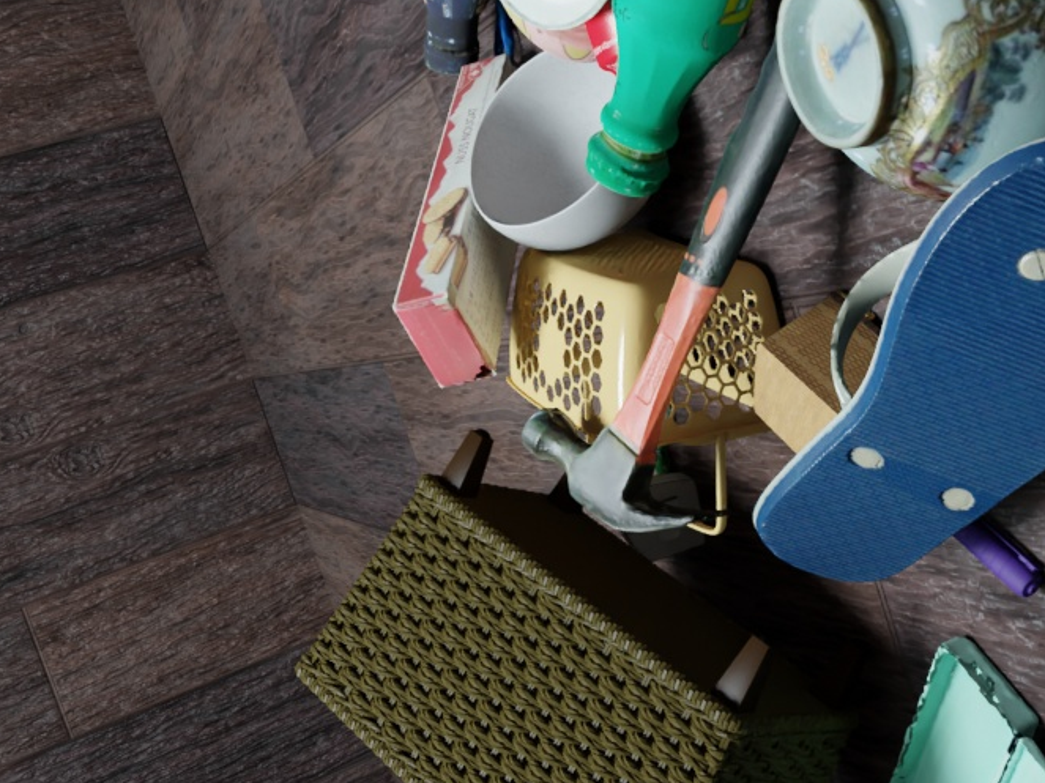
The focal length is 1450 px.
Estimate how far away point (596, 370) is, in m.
0.85
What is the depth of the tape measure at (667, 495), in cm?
104.7
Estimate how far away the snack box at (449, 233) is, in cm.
97.1
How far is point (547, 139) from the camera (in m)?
0.87
